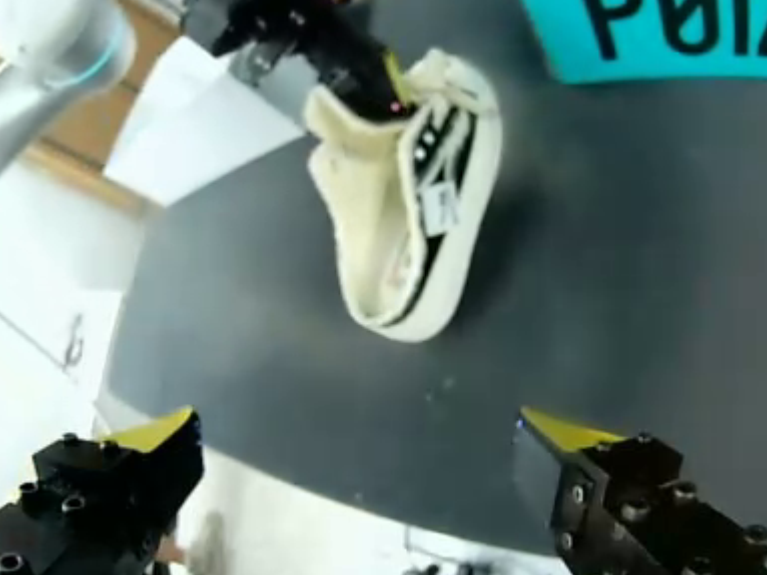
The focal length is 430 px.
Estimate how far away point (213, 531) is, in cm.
136.0
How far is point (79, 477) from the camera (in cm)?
6.2
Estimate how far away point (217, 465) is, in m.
1.48
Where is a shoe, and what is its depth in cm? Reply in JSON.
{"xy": [409, 207], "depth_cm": 27.5}
